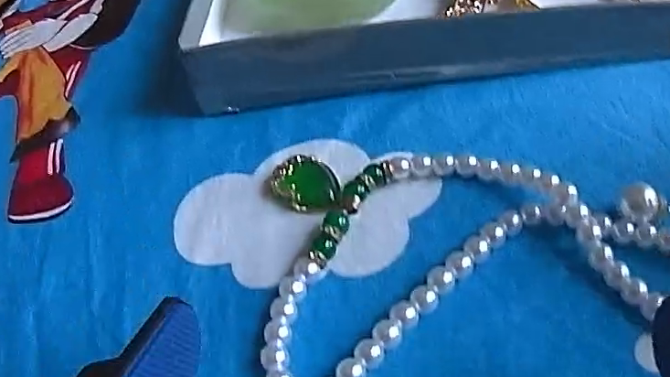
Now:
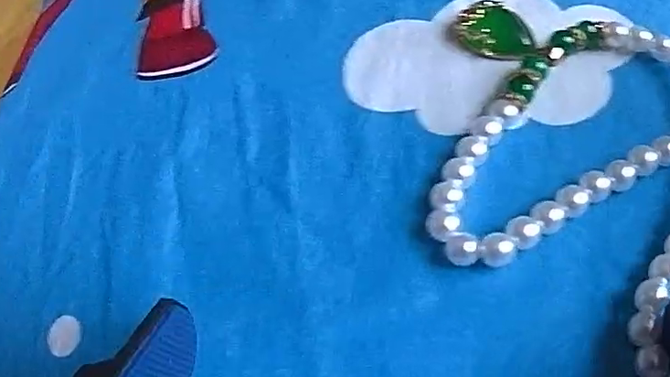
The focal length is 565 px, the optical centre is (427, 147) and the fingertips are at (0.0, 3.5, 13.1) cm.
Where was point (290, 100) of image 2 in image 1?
[129, 252]
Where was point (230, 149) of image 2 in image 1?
[79, 297]
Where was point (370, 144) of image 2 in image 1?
[192, 296]
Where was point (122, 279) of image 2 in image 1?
out of view
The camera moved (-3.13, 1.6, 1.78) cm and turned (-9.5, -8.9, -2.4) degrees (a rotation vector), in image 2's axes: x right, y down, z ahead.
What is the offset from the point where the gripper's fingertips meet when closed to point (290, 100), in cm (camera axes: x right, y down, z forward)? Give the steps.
In image 1: (129, 252)
Lens distortion: too large to triangulate
Estimated depth ≈ 16.6 cm
Right of the camera = (x - centre x) * depth / focal length = (290 - 427) * 16.6 / 565 = -4.0 cm
Down from the camera = (y - centre y) * depth / focal length = (100 - 147) * 16.6 / 565 = -1.4 cm
Offset = (right, down, depth) - fingertips = (-4.0, -1.4, 16.6) - (0.0, 3.5, 13.1) = (-4.0, -4.9, 3.5) cm
Between the fingers? no
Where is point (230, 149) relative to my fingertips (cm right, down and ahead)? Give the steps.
In image 1: (79, 297)
Lens distortion: too large to triangulate
Estimated depth ≈ 15.7 cm
Right of the camera ≈ -5.7 cm
Down from the camera ≈ 0.1 cm
Offset = (right, down, depth) - fingertips = (-5.7, 0.1, 15.7) - (0.0, 3.5, 13.1) = (-5.7, -3.4, 2.6) cm
Between the fingers? no
